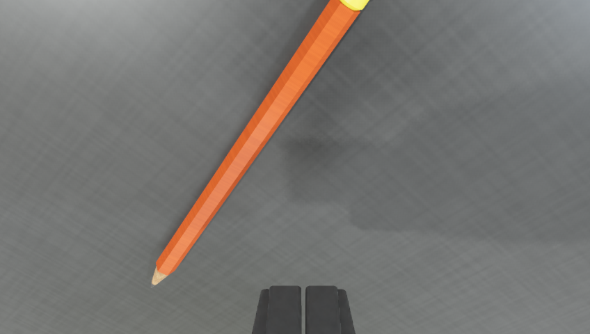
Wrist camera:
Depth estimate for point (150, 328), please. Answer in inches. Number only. 7.7
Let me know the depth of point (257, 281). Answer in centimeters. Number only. 17.2
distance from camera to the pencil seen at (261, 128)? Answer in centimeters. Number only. 12.4
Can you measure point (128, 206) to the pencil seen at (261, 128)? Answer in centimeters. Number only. 5.9
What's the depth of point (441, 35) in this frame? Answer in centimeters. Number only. 11.2
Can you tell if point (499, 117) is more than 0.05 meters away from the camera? yes
